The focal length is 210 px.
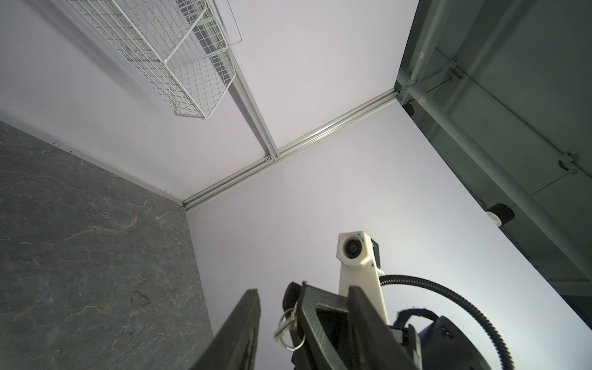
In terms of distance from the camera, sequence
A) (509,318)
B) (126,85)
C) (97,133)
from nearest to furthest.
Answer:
(126,85)
(97,133)
(509,318)

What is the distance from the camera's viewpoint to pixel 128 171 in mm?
574

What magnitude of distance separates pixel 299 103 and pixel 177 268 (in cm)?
59.2

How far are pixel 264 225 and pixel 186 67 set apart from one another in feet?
1.67

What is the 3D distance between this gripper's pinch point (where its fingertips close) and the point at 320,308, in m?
0.06

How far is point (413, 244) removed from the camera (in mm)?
679

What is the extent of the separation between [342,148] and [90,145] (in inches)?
29.46

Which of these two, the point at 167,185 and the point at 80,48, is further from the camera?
the point at 167,185

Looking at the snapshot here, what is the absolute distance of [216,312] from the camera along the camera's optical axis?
0.65 m

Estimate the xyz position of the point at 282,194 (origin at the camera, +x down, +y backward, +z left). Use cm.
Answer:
(4.5, -79.8, 6.4)

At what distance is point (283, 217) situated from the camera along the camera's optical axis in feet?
2.51

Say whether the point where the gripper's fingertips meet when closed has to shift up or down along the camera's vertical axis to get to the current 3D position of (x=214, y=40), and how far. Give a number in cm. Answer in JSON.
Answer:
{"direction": "up", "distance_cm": 31.1}

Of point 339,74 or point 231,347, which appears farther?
point 339,74

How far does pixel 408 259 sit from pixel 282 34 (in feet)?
2.29

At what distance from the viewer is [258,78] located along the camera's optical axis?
53.8 cm

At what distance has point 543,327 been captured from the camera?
559mm

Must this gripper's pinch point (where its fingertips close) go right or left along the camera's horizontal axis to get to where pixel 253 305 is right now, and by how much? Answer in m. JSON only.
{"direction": "left", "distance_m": 0.018}

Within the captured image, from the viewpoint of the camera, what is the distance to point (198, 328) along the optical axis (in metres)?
0.56

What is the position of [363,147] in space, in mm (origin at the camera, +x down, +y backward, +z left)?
(-128, -825, -255)

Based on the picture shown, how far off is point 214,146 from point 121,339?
48.2cm

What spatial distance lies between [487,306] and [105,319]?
911 millimetres

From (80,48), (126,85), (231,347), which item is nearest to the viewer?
(231,347)

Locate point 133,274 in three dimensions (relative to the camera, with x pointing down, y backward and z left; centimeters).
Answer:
(18.5, -44.7, 35.9)

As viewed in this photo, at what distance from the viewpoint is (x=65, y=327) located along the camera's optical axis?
0.998 ft

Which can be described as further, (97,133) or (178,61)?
(97,133)

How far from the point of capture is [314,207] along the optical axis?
765mm

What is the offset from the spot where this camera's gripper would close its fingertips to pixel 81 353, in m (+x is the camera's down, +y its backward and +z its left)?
(0.186, -0.214, 0.324)
